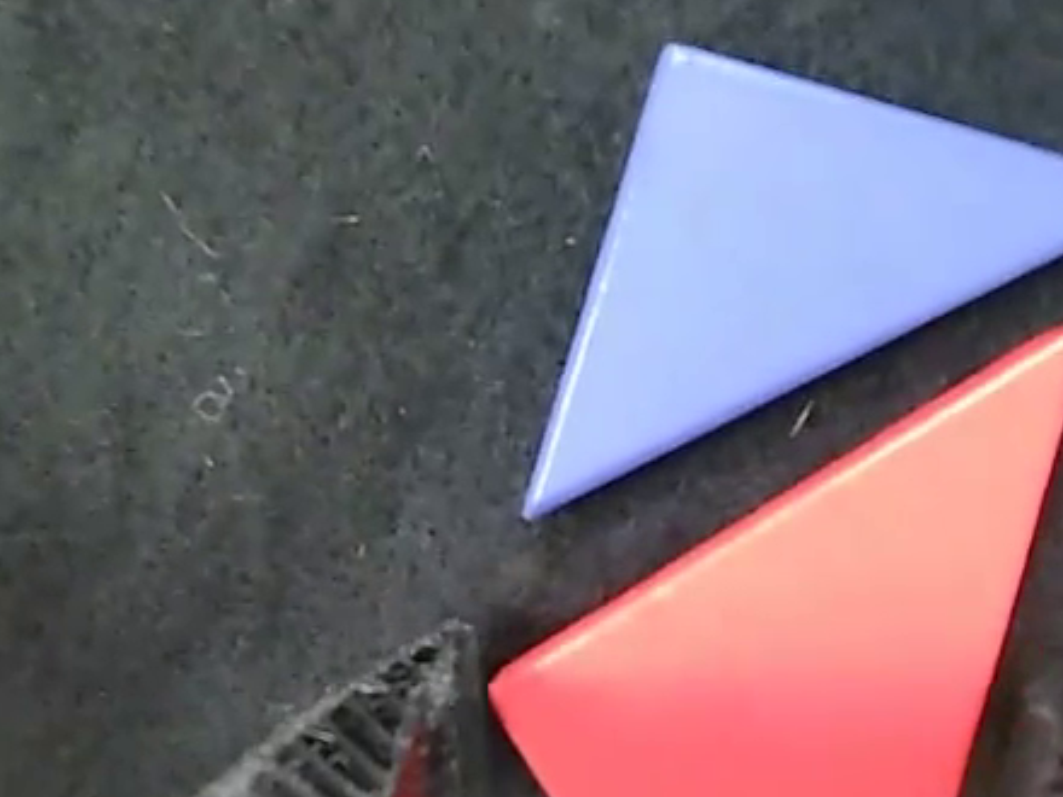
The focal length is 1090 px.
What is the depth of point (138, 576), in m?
0.141
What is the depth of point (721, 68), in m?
0.114
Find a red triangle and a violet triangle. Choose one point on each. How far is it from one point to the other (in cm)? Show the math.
Red triangle: pixel (796, 723), depth ≈ 12.2 cm
Violet triangle: pixel (783, 249), depth ≈ 11.5 cm
Difference across the image ≈ 5.1 cm
Depth difference = 12.2 − 11.5 = 0.7 cm
Total distance = √(difference across the image² + depth difference²) = √(5.1² + 0.7²) = 5.1 cm
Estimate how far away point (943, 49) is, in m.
0.115
